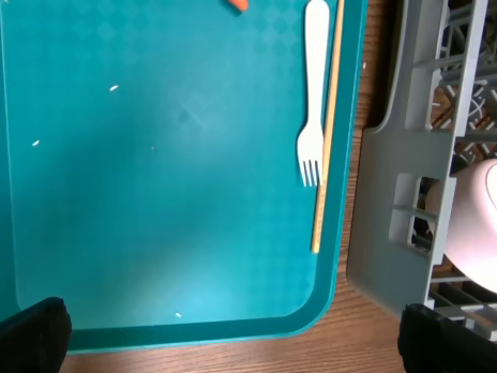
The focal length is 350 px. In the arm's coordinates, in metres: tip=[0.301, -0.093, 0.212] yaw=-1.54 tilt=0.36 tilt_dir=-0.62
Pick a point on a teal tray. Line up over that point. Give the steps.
Teal tray: at (147, 203)
Where the gripper would land: (177, 190)
Gap right in the picture ≈ -0.026 m
Gap up in the picture ≈ -0.010 m
Picture right, in the arm's axes = (cos(yaw), sin(yaw)) = (cos(-1.54), sin(-1.54)) = (0.031, -1.000)
Picture up, in the arm's axes = (-sin(yaw), cos(yaw)) = (1.000, 0.031)
Move = gap right · picture right + gap up · picture up = -0.026 · (0.031, -1.000) + (-0.010) · (1.000, 0.031) = (-0.011, 0.026) m
Target = tip + move = (0.301, -0.093) + (-0.011, 0.026) = (0.290, -0.067) m
Length of the move = √((-0.011)² + 0.026²) = 0.028 m
Lined up to begin with (within 0.02 m)? 0.028 ≥ 0.02, so no
